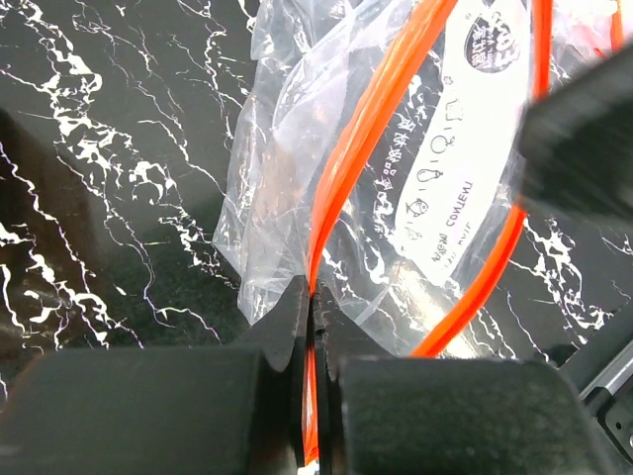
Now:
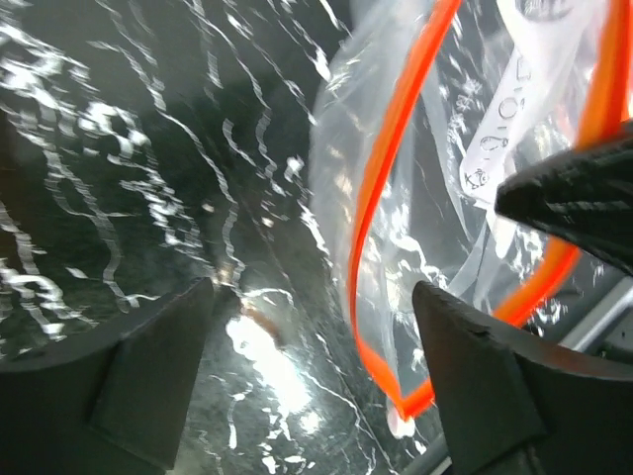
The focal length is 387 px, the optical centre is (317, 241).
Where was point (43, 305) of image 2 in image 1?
[94, 317]
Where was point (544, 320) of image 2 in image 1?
[585, 326]
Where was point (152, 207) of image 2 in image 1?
[181, 235]
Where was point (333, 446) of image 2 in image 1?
hidden
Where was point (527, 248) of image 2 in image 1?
[550, 254]
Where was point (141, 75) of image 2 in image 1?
[173, 138]
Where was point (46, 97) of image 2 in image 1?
[105, 161]
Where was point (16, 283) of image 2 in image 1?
[76, 300]
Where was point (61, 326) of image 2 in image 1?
[107, 334]
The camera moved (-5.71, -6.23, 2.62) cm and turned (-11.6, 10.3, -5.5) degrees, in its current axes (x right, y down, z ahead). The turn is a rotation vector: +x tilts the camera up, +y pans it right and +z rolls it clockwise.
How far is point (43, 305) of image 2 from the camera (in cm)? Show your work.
Same point in image 1: (94, 317)
Lens distortion: small
Without the rotation = (94, 317) rotated by (11.6, -10.3, 5.5) degrees = (-10, 215)
Shift in y = 215 - 305 = -90 px
Pixels from centre = 215 - 241 = -26 px
Depth = (focal length * move down - pixels from centre * move ahead) / shift = (387 * (-6.23) - (-26) * 2.62) / (-90) = (-2411.01 - (-68.12)) / (-90) = -2342.89 / (-90) = 26.0 cm
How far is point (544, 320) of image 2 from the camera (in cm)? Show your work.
Same point in image 1: (585, 326)
Lens distortion: small
Without the rotation = (585, 326) rotated by (11.6, -10.3, 5.5) degrees = (483, 261)
Shift in x = 483 - 544 = -61 px
Pixels from centre = 483 - 317 = 166 px
Depth = (focal length * move right - pixels from centre * move ahead) / shift = (387 * (-5.71) - 166 * 2.62) / (-61) = (-2209.77 - 434.92) / (-61) = -2644.69 / (-61) = 43.4 cm
